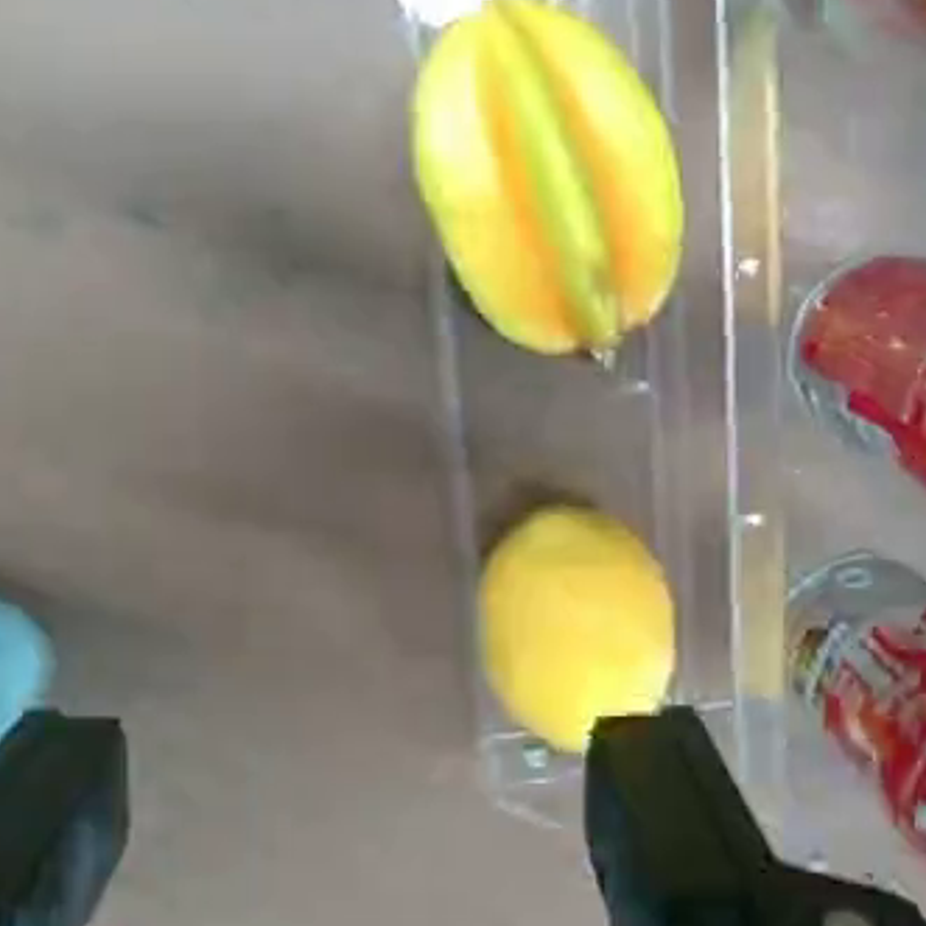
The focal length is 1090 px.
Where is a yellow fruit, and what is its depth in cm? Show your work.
Location: (580, 628)
Edge pixels: (484, 672), (661, 571)
Span in the image = sqrt((661 - 484)^2 + (672 - 571)^2) = 204 px
Real span: about 6.8 cm
Distance from the camera = focal length * real span / span in the image = 1090 * 6.8 / 204 = 36.3 cm
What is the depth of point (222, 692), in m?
0.39
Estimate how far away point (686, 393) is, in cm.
37.7
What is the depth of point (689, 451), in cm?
38.3
